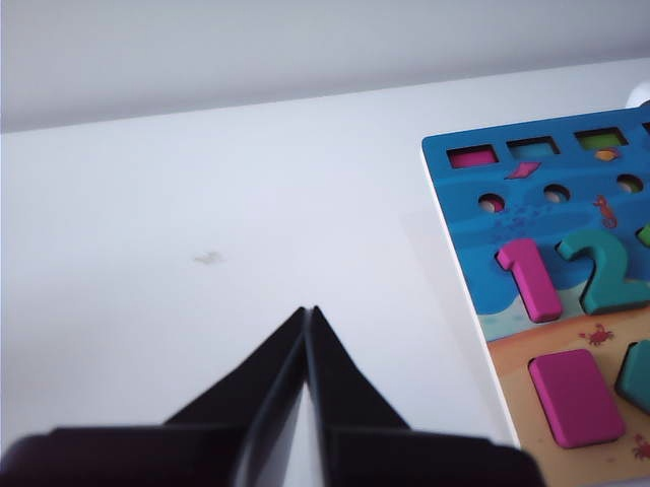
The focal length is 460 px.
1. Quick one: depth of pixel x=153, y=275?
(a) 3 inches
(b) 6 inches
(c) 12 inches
(c)
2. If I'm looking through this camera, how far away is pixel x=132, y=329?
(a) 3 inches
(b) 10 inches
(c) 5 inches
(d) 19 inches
(b)
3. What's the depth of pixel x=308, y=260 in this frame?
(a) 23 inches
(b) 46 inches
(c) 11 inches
(c)
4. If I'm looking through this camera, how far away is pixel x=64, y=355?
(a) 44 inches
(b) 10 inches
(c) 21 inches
(b)
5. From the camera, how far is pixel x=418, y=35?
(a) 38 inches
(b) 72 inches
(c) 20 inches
(c)
